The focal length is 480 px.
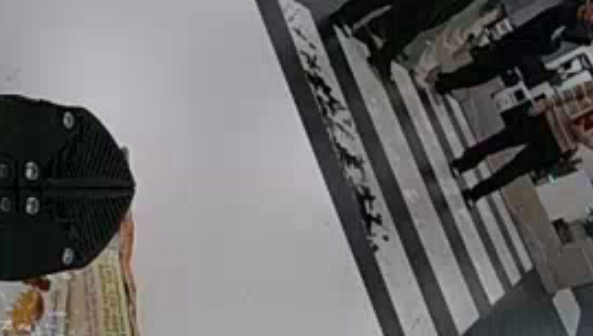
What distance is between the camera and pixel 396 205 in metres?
2.964

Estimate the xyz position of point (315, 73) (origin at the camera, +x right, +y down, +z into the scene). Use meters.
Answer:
(0.106, -0.550, 2.814)

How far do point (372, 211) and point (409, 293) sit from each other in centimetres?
48.0

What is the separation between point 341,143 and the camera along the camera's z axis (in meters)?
2.675

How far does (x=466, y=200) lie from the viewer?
4.406 metres

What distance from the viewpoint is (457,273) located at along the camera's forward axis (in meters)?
3.350

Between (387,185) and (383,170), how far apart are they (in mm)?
106

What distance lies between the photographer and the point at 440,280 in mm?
3030

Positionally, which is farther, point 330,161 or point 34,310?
point 330,161

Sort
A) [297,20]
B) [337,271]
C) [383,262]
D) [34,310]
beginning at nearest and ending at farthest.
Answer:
[34,310] → [337,271] → [383,262] → [297,20]

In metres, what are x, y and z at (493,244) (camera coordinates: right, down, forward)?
(1.839, 0.725, 4.526)

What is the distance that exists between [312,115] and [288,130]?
6.446 ft

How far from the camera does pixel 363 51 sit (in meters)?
3.776

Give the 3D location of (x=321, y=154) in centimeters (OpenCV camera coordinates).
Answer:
(12.5, -6.5, 243.4)

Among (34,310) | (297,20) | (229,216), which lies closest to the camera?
(34,310)

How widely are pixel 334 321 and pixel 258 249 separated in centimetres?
12.6

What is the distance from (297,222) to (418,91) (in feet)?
14.578

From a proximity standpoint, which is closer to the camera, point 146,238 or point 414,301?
point 146,238

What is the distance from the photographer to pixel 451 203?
3.972 metres

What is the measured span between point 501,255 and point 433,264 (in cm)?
190.6

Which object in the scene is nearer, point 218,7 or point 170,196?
point 170,196

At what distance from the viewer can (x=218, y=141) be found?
1.572 ft

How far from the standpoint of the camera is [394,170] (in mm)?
3187
